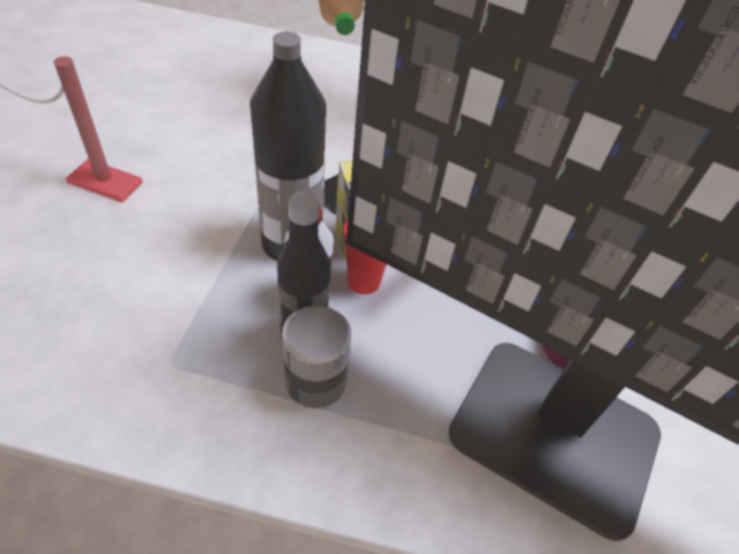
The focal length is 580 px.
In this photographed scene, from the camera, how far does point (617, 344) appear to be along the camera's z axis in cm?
53.8

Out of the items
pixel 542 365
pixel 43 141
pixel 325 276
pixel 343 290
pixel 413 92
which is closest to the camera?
pixel 413 92

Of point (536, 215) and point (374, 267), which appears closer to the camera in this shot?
point (536, 215)

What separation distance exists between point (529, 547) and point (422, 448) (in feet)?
0.488

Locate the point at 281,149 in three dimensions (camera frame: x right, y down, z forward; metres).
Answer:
(-0.101, -0.145, 0.663)

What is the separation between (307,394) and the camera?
653 millimetres

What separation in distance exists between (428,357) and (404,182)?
27.5 cm

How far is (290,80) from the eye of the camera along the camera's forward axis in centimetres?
62.1

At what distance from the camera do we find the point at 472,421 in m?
0.678

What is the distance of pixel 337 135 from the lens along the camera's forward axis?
1013 millimetres

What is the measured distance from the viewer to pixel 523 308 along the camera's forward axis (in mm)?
573

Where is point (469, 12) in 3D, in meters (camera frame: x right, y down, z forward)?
(0.070, -0.185, 0.408)

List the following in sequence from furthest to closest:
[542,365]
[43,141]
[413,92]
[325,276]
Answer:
1. [43,141]
2. [542,365]
3. [325,276]
4. [413,92]

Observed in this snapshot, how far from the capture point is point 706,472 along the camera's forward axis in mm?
675

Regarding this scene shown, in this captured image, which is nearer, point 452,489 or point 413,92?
point 413,92

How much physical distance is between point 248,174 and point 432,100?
51.9 cm

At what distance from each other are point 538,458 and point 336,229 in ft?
1.379

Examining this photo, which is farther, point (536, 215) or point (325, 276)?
point (325, 276)

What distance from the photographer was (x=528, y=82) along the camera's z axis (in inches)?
16.47

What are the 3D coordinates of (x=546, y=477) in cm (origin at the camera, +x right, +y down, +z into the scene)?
(19.6, 22.1, 64.4)

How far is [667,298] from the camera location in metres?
0.475

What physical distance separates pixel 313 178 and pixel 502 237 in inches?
10.99

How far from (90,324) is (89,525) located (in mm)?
785
